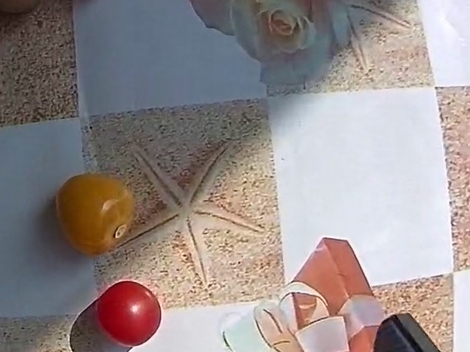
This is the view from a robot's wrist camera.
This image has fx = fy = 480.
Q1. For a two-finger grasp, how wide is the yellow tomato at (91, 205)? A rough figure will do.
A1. 0.02 meters

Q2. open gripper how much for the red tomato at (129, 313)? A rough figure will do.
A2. 0.02 meters

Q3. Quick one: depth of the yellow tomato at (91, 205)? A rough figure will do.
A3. 0.14 meters

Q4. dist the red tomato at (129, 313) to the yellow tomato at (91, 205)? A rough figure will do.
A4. 0.03 meters

